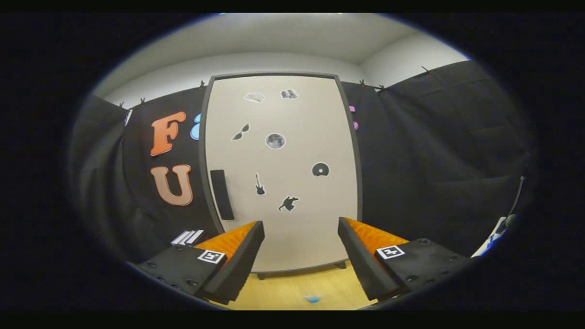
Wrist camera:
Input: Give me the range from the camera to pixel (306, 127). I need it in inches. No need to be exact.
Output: Its depth is about 14 inches.
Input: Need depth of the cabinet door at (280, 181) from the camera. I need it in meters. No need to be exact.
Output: Roughly 0.35 meters from the viewpoint.
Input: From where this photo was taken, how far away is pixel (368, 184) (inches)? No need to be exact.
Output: About 42 inches.
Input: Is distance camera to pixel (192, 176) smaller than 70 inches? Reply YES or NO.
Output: YES
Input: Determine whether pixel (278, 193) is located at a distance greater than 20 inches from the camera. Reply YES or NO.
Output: NO
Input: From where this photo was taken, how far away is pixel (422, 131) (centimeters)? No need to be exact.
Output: It's 76 centimeters away.
